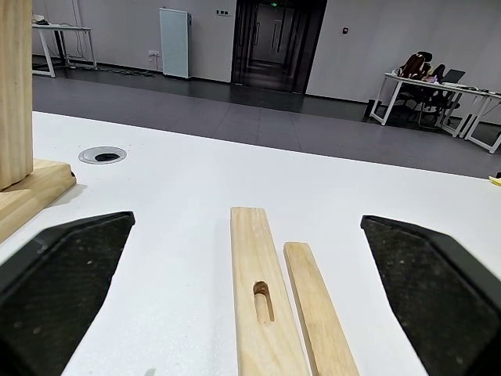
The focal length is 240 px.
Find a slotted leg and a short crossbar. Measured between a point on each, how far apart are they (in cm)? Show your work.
Slotted leg: at (257, 305), depth ≈ 15.8 cm
Short crossbar: at (316, 310), depth ≈ 16.4 cm
Offset across the image ≈ 4.2 cm
Depth offset = 16.4 - 15.8 = 0.6 cm
Straight-line distance = √(offset across the image² + depth offset²) = √(4.2² + 0.6²) = 4.2 cm
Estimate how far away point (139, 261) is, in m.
0.193
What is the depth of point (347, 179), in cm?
38.6
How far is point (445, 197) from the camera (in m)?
0.386
